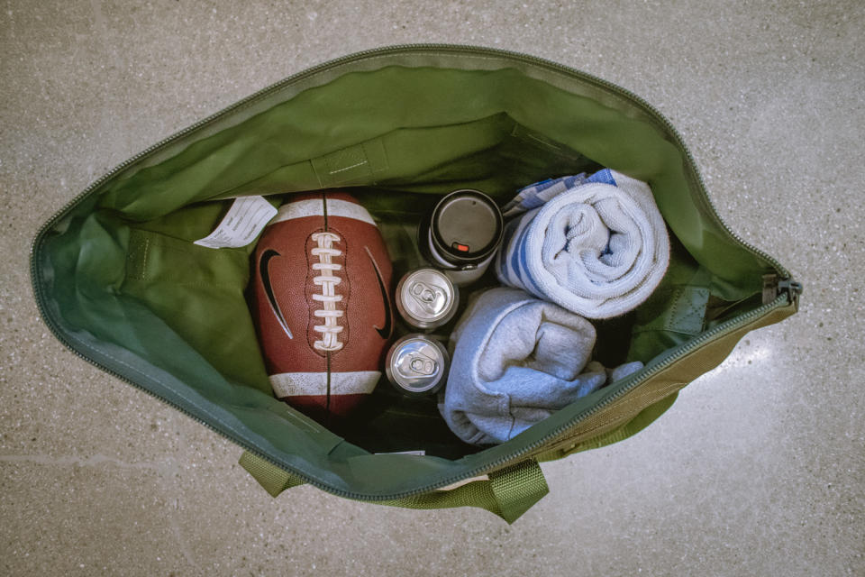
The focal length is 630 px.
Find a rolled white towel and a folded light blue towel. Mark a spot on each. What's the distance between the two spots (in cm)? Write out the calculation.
Rolled white towel: at (586, 242), depth ~ 61.4 cm
Folded light blue towel: at (518, 365), depth ~ 65.3 cm
Difference across the image ~ 13.8 cm
Depth difference = 65.3 - 61.4 = 3.9 cm
Straight-line distance = sqrt(difference across the image**2 + depth difference**2) = sqrt(13.8**2 + 3.9**2) = 14.3 cm
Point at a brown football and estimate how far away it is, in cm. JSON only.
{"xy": [322, 302], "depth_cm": 68.0}
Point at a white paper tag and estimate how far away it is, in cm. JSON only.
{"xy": [241, 224], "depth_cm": 66.4}
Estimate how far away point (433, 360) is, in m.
0.717
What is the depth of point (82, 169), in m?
0.884
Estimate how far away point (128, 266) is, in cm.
59.6
